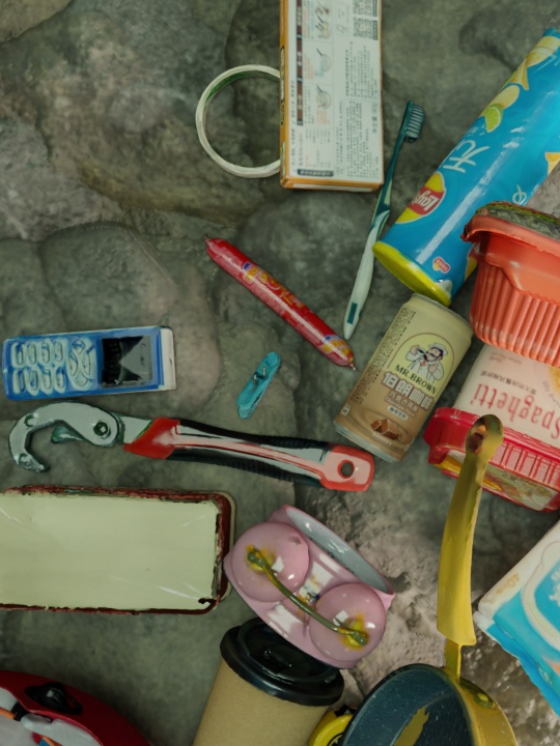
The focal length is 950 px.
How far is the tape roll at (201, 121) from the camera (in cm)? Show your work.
Edge pixels: (244, 64), (244, 178)
Physical size ≈ 8.7 cm
Size in the image = 178 - 64 = 114 px
Depth = focal length · physical size / size in the image = 950 · 8.7 / 114 = 72.5 cm
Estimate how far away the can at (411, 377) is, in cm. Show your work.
Edge pixels: (447, 308), (364, 448)
Physical size ≈ 12.0 cm
Size in the image = √((447 - 364)² + (448 - 308)²) = 163 px
Depth = focal length · physical size / size in the image = 950 · 12.0 / 163 = 69.9 cm
